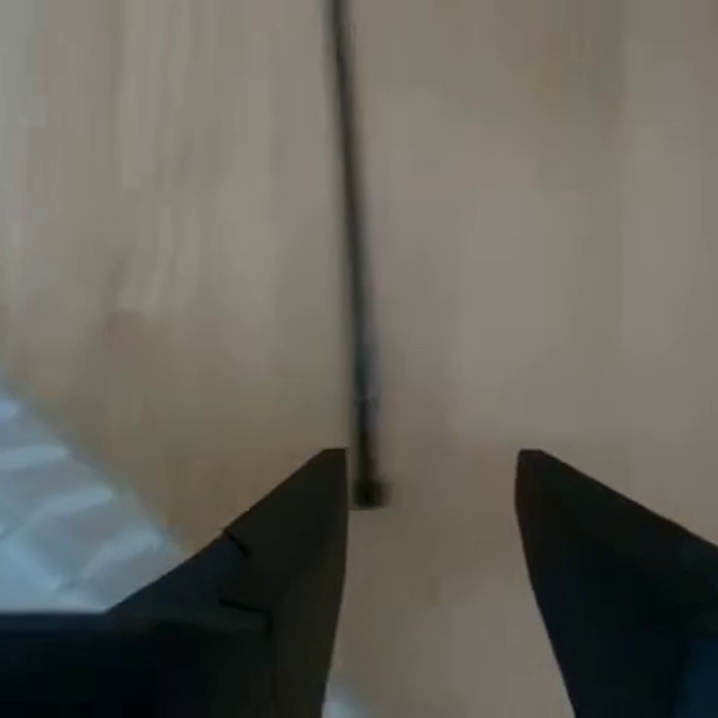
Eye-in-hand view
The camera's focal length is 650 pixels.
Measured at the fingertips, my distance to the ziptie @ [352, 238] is 7 centimetres.
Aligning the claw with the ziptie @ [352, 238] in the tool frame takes 2 centimetres left and 3 centimetres up.
